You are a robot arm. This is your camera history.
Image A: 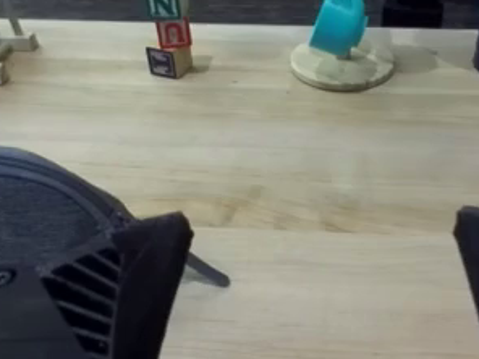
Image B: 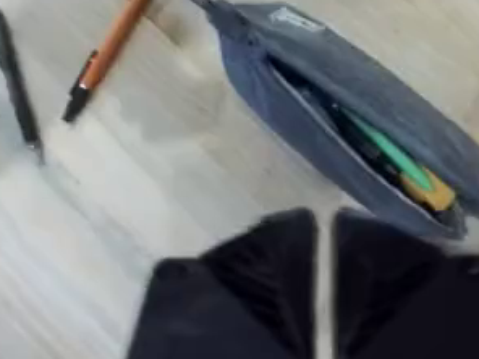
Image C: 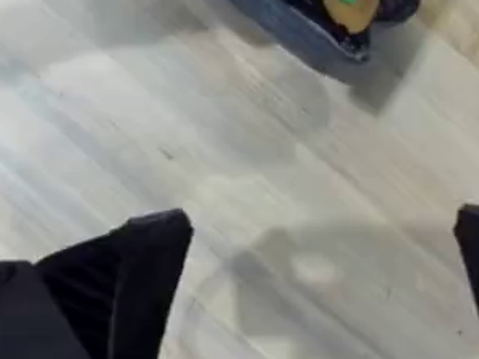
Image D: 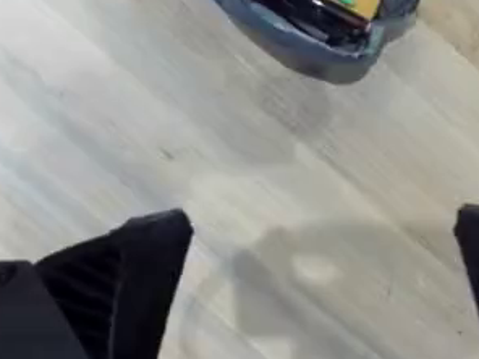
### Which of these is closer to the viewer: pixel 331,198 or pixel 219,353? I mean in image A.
Between pixel 219,353 and pixel 331,198, the nearer to the camera turns out to be pixel 219,353.

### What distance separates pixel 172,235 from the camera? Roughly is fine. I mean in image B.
From the lens, pixel 172,235 is about 48 centimeters away.

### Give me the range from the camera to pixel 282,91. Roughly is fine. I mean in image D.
The camera sees pixel 282,91 at a depth of 46 centimeters.

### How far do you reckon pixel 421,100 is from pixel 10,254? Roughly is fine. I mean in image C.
The Euclidean distance from pixel 421,100 to pixel 10,254 measures 34 centimeters.

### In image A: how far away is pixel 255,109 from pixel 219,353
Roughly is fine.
The 3D distance between pixel 219,353 and pixel 255,109 comes to 25 centimeters.

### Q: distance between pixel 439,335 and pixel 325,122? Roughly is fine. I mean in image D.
The estimated distance from pixel 325,122 to pixel 439,335 is 19 centimeters.

